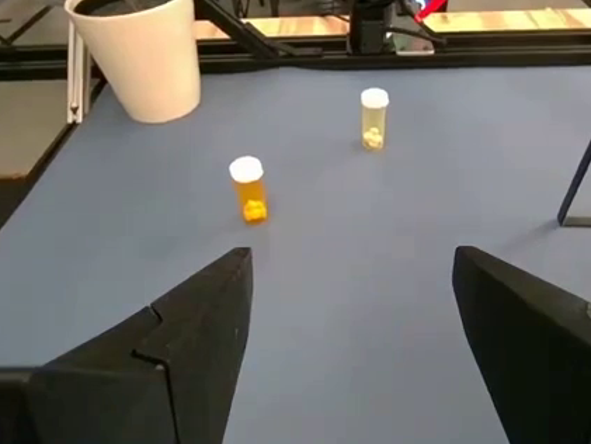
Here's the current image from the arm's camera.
Query: left shift needed to align gripper with the white cap at x=244, y=167? Answer yes or no.
Result: yes
Query: The white cap at x=244, y=167 — how far ahead of the fingertips along the approach axis (m)?
Result: 0.277 m
